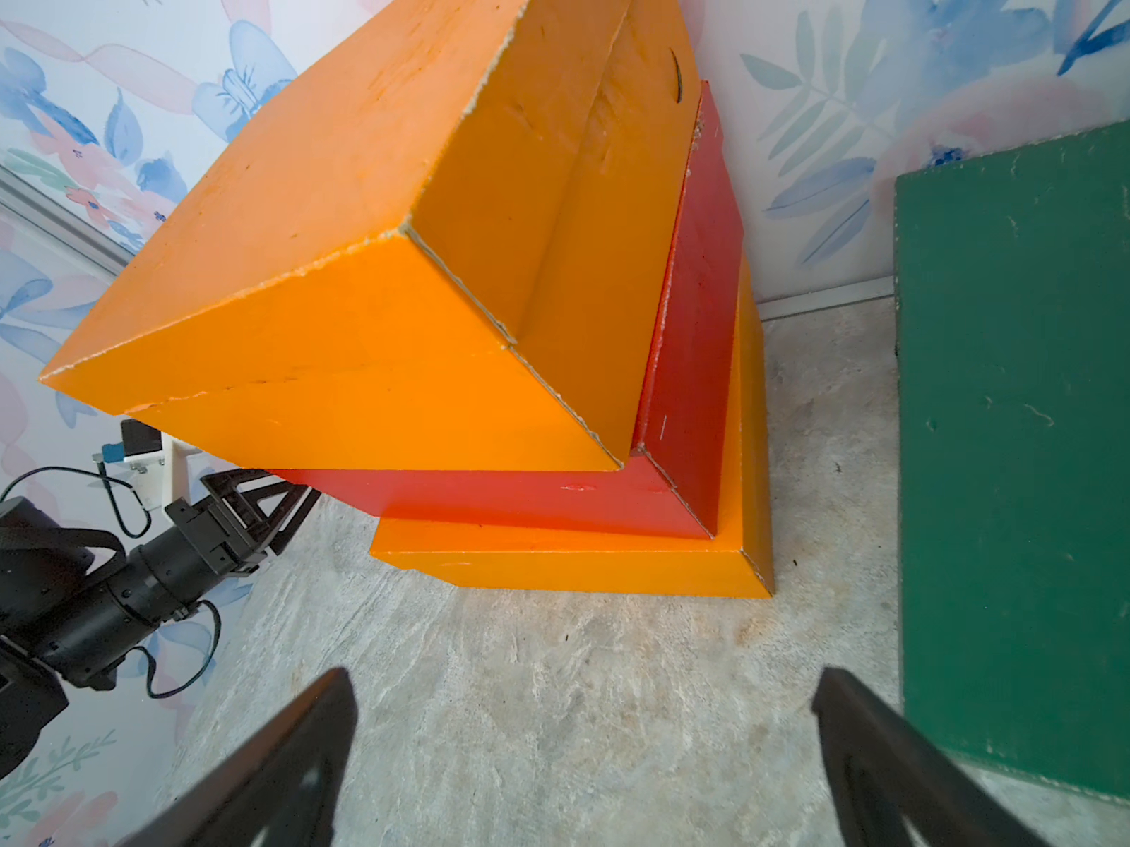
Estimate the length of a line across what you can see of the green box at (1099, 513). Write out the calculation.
True size ≈ 32.9 cm
Edges: (1099, 128), (1099, 792)
Size in pixels = 792 − 128 = 664 px
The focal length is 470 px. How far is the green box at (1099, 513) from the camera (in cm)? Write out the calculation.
Depth = focal length × true size ÷ size in pixels = 470 × 32.9 ÷ 664 = 23.3 cm
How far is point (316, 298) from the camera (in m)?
0.14
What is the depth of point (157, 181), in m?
0.55
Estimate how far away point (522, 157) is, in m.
0.14
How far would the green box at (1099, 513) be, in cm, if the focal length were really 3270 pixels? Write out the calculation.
Depth = focal length × true size ÷ size in pixels = 3270 × 32.9 ÷ 664 = 162.0 cm
